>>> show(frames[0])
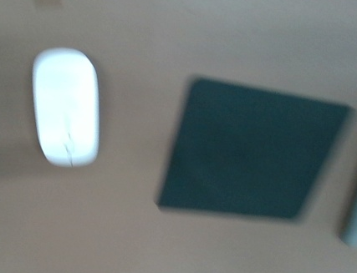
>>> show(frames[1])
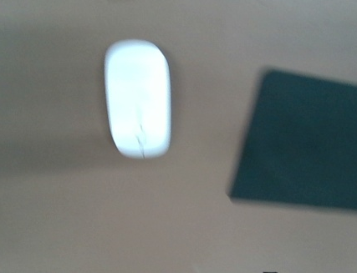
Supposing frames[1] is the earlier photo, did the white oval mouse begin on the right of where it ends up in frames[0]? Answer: yes
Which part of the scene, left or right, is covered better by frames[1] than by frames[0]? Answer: left
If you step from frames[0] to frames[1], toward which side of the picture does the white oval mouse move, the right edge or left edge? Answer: right edge
